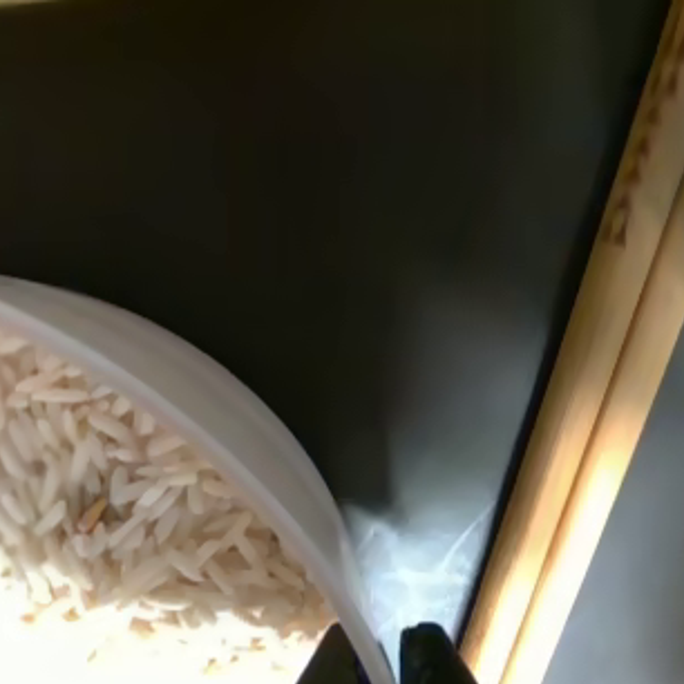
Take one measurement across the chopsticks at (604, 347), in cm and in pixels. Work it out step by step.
Actual span: about 1.5 cm
Edge pixels: (563, 332), (664, 369)
Span in the image = sqrt((664 - 563)^2 + (369 - 332)^2) = 108 px
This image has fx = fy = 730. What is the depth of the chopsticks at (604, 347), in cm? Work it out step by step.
Depth = focal length * actual span / span in the image = 730 * 1.5 / 108 = 10.1 cm
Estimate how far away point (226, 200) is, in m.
0.093
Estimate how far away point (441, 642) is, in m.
0.084
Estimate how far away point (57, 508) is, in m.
0.100
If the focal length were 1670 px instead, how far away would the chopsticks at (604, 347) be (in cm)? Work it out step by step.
Depth = focal length * actual span / span in the image = 1670 * 1.5 / 108 = 23.2 cm
